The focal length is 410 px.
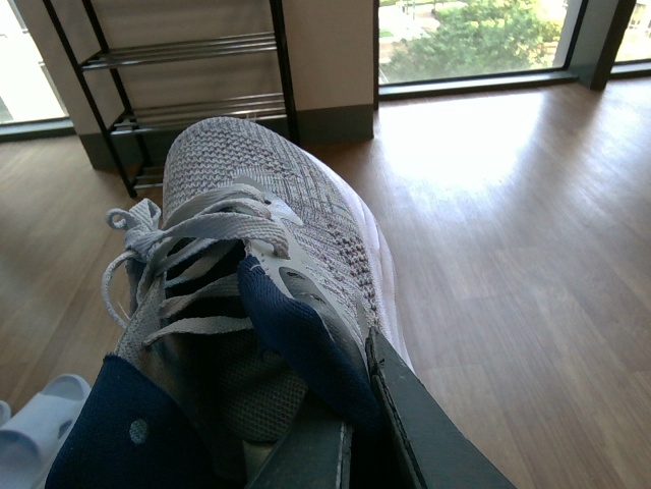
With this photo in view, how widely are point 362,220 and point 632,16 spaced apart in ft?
6.172

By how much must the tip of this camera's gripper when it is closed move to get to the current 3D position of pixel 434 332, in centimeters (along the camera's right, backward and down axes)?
(18.2, -60.0, 12.2)

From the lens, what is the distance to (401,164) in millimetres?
1165

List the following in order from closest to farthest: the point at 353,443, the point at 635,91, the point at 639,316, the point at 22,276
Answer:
the point at 353,443, the point at 639,316, the point at 22,276, the point at 635,91

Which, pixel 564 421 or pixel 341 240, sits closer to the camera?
pixel 341 240

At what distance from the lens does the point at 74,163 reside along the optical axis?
1.338 meters

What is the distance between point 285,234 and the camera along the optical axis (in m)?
0.112

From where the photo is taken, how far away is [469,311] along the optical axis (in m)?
0.734

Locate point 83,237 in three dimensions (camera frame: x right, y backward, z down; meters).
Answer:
(-0.600, -0.999, -0.028)

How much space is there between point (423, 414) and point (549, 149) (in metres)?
1.328

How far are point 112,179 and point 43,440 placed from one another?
2.832ft

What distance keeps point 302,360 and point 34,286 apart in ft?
3.337

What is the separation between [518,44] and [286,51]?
41.02 inches

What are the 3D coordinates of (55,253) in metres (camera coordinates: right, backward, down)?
(-0.645, -0.959, 0.010)

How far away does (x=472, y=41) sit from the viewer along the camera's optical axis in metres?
1.527

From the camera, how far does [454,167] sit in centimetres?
113.5

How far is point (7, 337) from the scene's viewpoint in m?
0.762

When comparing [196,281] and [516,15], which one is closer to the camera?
[196,281]

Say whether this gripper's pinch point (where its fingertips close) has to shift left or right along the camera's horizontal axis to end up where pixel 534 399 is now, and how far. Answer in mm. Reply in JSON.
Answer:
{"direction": "right", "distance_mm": 303}

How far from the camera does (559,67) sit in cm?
160.2

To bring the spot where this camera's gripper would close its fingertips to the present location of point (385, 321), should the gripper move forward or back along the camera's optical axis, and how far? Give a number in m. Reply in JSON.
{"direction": "forward", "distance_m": 0.040}

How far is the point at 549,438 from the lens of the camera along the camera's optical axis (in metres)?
0.554

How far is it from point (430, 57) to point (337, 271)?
164.9cm

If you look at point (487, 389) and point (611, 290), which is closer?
point (487, 389)

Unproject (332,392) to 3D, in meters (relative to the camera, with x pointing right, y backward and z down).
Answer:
(0.001, -0.070, 0.025)

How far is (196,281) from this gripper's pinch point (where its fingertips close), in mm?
55

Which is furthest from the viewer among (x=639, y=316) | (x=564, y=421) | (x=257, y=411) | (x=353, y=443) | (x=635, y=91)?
(x=635, y=91)
